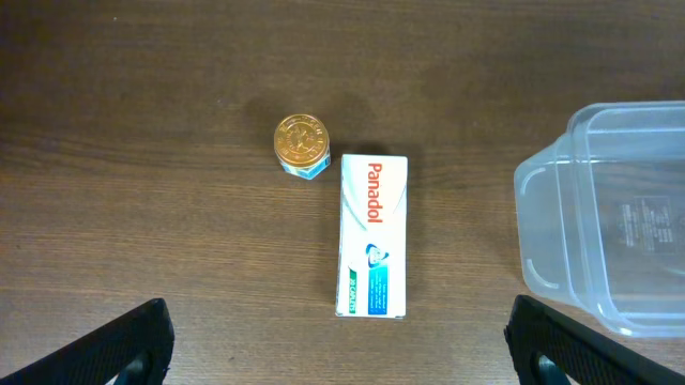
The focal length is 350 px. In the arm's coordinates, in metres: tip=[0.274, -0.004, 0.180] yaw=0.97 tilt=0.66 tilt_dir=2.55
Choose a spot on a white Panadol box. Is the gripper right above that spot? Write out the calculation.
White Panadol box: pixel (371, 267)
Where the gripper would land: (342, 284)
Offset right in the picture ≈ 0.022 m
Offset up in the picture ≈ 0.012 m
Picture right, in the arm's axes = (cos(yaw), sin(yaw)) = (cos(0.97), sin(0.97)) = (0.565, 0.825)
Picture up, in the arm's axes = (-sin(yaw), cos(yaw)) = (-0.825, 0.565)
Move = offset right × picture right + offset up × picture up = 0.022 × (0.565, 0.825) + 0.012 × (-0.825, 0.565) = (0.003, 0.025) m
New position = tip + move = (0.274, -0.004) + (0.003, 0.025) = (0.277, 0.021) m
Distance to move = √(0.003² + 0.025²) = 0.025 m
Lined up (within 0.02 m)? 0.025 ≥ 0.02, so no
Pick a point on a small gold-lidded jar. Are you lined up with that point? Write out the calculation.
Small gold-lidded jar: pixel (301, 137)
Where the gripper would land: (342, 284)
Offset right in the picture ≈ -0.030 m
Offset up in the picture ≈ 0.103 m
Picture right, in the arm's axes = (cos(yaw), sin(yaw)) = (cos(0.97), sin(0.97)) = (0.565, 0.825)
Picture up, in the arm's axes = (-sin(yaw), cos(yaw)) = (-0.825, 0.565)
Move = offset right × picture right + offset up × picture up = -0.030 × (0.565, 0.825) + 0.103 × (-0.825, 0.565) = (-0.102, 0.033) m
New position = tip + move = (0.274, -0.004) + (-0.102, 0.033) = (0.172, 0.029) m
Distance to move = √((-0.102)² + 0.033²) = 0.107 m
Lined up (within 0.02 m)? 0.107 ≥ 0.02, so no
